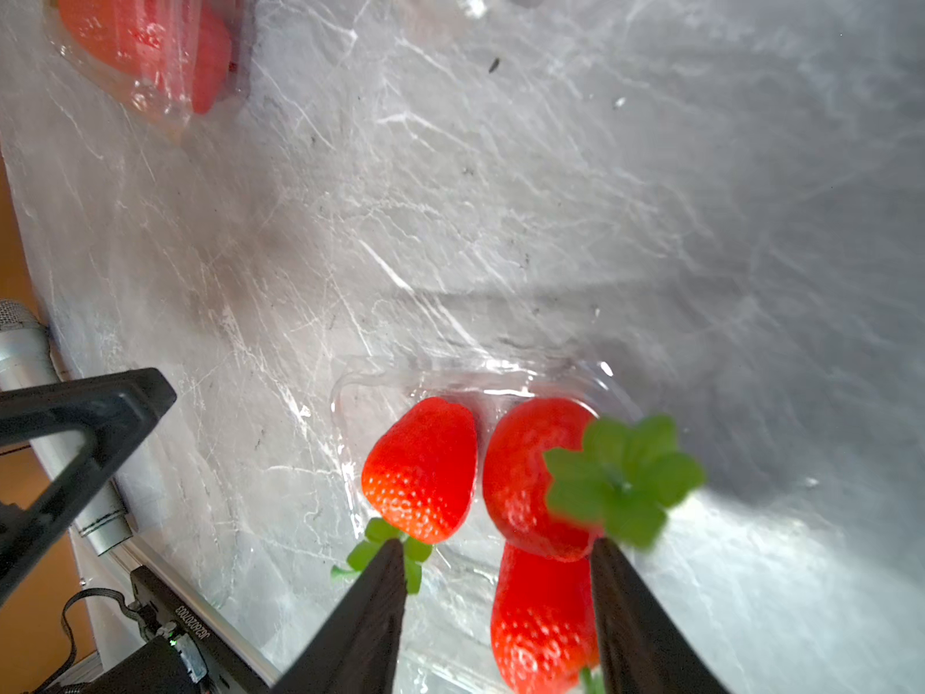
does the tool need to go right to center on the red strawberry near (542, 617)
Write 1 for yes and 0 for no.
1
